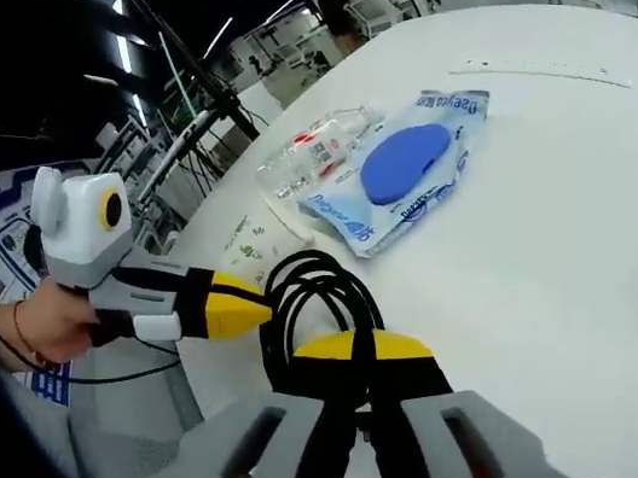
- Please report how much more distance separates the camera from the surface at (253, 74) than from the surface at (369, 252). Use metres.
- 2.169 meters farther.
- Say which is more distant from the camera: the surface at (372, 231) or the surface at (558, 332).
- The surface at (372, 231) is deeper.
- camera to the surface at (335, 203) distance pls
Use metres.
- Maybe 0.250 meters.
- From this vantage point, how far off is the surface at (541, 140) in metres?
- 0.150 meters from the camera.
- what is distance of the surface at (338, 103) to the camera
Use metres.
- Maybe 0.442 meters.
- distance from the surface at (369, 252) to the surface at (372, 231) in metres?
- Approximately 0.020 meters.
